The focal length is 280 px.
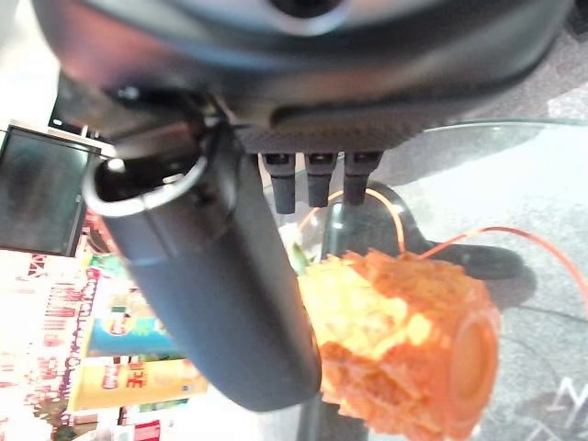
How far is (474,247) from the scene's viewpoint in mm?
192

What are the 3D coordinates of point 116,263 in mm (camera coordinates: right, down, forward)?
(-352, 68, 556)

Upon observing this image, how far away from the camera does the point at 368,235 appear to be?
282mm

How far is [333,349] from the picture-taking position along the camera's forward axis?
0.486ft

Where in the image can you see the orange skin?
[395,340]

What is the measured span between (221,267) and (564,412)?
189 millimetres

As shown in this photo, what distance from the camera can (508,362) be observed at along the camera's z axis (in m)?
0.162

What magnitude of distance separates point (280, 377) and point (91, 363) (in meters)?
0.490

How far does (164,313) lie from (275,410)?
5.5cm

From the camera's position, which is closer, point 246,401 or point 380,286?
point 246,401

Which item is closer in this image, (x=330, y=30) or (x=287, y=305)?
(x=330, y=30)

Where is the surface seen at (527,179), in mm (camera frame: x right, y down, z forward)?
(147, -31, 174)

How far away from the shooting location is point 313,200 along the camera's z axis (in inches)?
5.83

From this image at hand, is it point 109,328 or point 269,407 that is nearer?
point 269,407

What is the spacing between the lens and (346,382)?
141mm

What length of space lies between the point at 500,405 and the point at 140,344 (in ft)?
1.660

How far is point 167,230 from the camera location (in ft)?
0.176

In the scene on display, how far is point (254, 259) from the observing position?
67 millimetres
